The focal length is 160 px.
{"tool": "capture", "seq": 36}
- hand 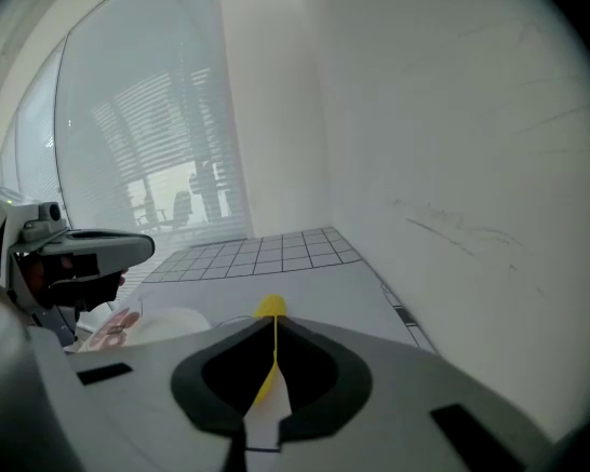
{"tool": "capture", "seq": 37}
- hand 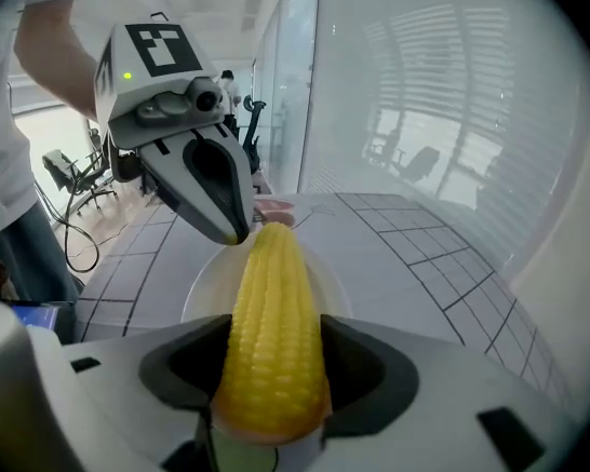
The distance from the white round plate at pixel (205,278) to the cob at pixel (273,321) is 9.0 cm.
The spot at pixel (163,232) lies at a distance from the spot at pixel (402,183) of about 55.2 cm.
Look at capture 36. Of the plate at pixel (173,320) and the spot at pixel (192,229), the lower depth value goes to the plate at pixel (173,320).
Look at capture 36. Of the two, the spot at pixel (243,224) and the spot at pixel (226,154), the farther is the spot at pixel (243,224).
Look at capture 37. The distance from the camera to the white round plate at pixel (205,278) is 13.1 cm.
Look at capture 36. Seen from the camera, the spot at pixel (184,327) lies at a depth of 21.0 cm.
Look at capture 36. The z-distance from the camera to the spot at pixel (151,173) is 44.0 cm.
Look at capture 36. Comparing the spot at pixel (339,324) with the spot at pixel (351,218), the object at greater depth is the spot at pixel (351,218).
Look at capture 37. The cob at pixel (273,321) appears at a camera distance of 7.5 cm.
